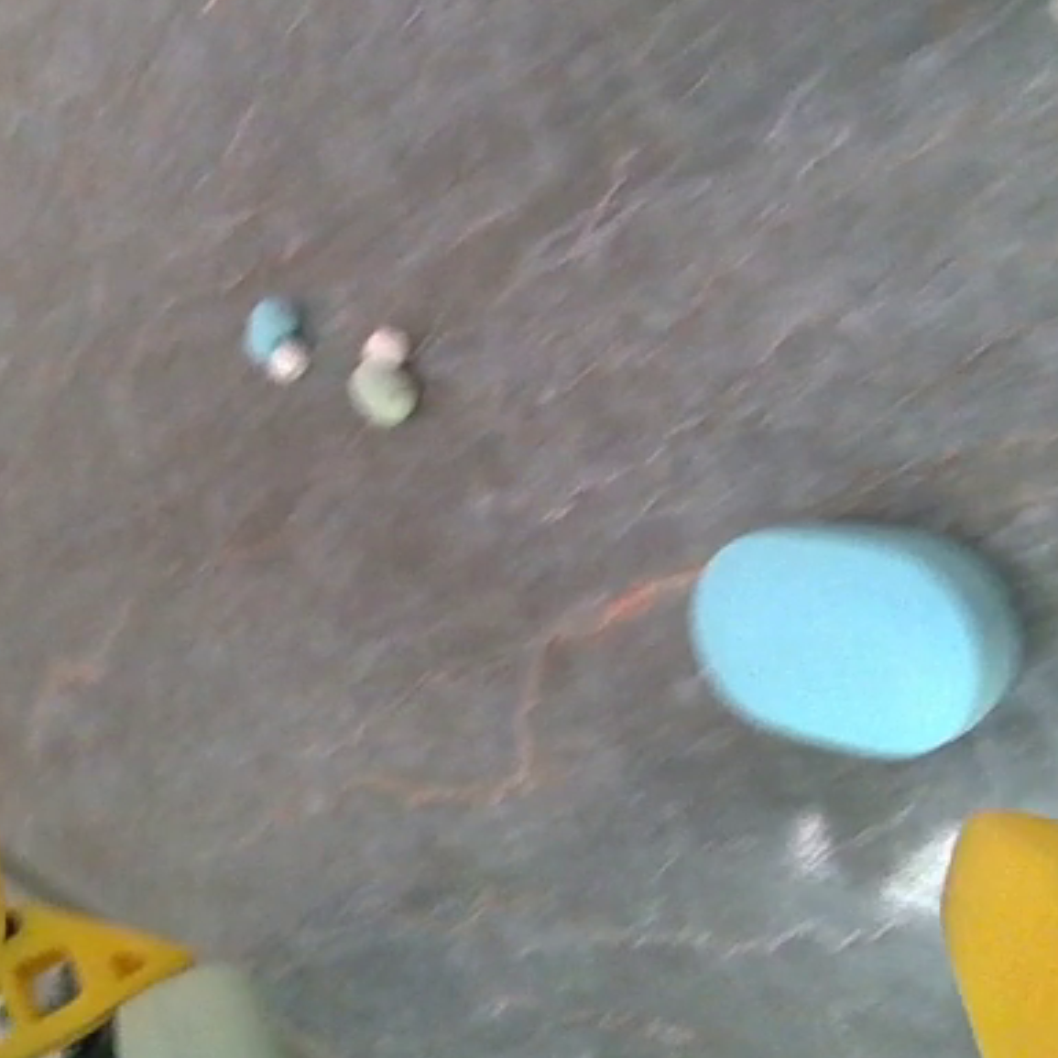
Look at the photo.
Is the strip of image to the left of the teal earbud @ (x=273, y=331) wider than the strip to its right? no
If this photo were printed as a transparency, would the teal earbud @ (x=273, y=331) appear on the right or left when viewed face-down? right
